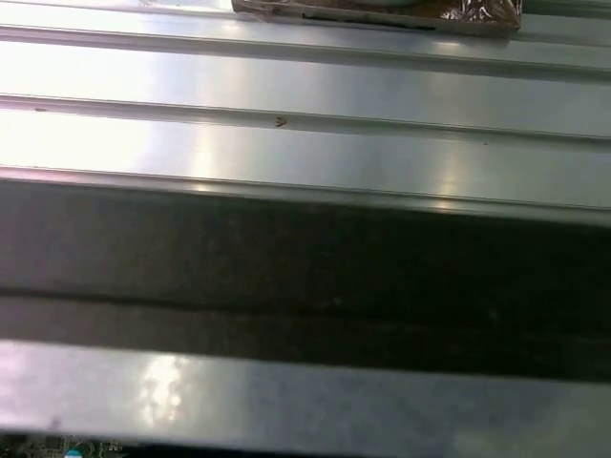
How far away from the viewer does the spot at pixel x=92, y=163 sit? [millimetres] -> 204 mm
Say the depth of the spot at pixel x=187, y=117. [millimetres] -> 210 mm
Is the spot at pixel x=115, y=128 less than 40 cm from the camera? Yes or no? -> Yes
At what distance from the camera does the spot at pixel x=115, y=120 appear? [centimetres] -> 20.9 cm
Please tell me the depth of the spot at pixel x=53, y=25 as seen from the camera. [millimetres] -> 209 mm
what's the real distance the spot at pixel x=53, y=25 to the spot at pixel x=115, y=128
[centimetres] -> 6.8 cm
